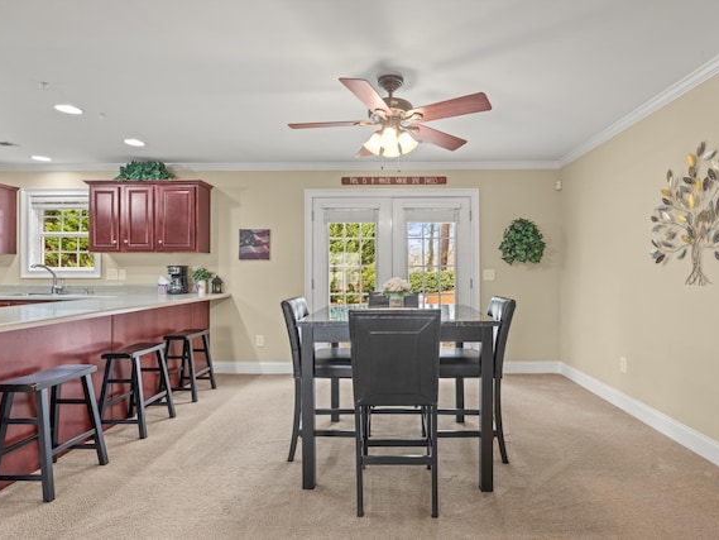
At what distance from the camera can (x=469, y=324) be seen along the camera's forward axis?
236 centimetres

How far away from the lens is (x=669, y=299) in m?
3.08

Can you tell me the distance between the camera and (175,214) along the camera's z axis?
4.83 m

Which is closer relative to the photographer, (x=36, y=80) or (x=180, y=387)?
(x=36, y=80)

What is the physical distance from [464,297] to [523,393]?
1.31 m

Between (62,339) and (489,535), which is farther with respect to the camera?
(62,339)

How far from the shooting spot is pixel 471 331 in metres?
2.39

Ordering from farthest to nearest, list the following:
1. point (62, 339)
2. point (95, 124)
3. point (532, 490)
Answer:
point (95, 124) > point (62, 339) > point (532, 490)

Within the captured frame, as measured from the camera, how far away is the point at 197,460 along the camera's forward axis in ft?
9.01

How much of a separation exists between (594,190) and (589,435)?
2.34 metres

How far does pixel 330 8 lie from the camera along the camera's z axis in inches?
84.3

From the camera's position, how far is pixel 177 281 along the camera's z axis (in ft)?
16.3

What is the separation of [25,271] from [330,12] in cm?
507

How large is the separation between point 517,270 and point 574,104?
2.11 meters

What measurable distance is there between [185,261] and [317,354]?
3005mm

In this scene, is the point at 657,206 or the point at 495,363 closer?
the point at 495,363

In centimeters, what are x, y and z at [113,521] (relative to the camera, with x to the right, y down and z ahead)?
(-116, 119, 208)

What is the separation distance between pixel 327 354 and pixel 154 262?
328cm

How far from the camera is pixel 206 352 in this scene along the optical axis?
4.50 m

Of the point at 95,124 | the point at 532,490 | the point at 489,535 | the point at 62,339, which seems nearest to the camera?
the point at 489,535

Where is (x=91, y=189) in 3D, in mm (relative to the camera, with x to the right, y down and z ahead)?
(-2965, -896, 4893)

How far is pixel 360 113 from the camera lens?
3532 mm

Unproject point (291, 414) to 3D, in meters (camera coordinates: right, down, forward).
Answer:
(-0.56, 1.19, 3.62)
